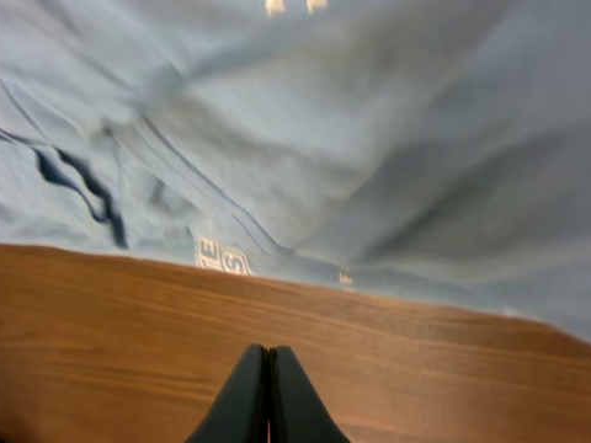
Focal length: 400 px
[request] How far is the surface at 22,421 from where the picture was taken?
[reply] 16.7 inches.
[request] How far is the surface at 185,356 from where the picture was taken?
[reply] 11.4 inches.
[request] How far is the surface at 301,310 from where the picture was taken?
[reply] 9.4 inches.
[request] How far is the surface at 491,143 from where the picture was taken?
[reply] 6.8 inches.
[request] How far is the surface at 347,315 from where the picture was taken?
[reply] 9.1 inches.
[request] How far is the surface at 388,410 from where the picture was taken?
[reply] 9.8 inches.
